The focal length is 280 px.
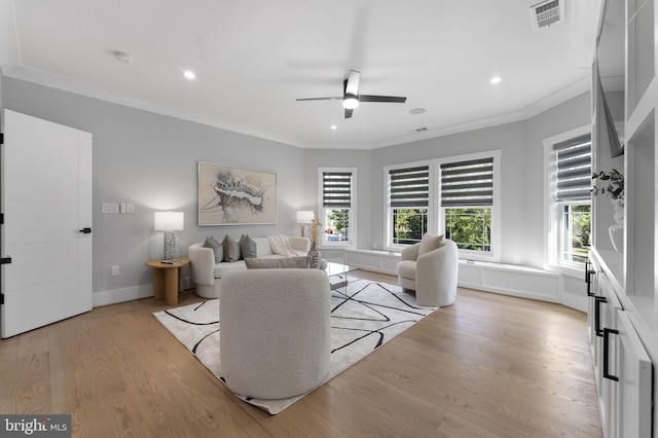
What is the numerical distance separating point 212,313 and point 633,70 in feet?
12.9

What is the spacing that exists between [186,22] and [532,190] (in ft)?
16.3

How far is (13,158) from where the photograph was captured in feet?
9.23

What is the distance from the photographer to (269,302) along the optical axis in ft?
5.80

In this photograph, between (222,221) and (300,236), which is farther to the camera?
(300,236)

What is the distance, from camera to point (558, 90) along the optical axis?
367 cm

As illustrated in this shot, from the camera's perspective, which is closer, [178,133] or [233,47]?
[233,47]

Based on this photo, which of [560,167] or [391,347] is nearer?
[391,347]

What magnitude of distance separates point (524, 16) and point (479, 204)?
3167 millimetres

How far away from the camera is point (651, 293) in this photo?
38.0 inches

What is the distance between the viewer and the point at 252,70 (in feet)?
10.5

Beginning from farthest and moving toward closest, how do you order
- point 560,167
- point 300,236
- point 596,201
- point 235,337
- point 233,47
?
point 300,236 → point 560,167 → point 233,47 → point 596,201 → point 235,337

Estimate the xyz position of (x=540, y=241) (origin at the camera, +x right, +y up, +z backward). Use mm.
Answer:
(3208, -336, -4180)

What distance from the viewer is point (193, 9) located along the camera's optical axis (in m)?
2.25

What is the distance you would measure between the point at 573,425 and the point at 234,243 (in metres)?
4.25

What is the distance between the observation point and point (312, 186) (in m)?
6.41

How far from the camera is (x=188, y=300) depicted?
3939 millimetres

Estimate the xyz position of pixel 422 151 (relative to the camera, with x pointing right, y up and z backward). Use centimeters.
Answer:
(191, 138, -565)

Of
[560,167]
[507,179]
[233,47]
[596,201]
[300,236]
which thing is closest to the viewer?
[596,201]

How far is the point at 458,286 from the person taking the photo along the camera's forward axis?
481 centimetres

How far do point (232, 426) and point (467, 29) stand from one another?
353 cm

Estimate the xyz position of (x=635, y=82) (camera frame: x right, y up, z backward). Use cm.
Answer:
(110, 49, -99)

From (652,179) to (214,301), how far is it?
4243 millimetres
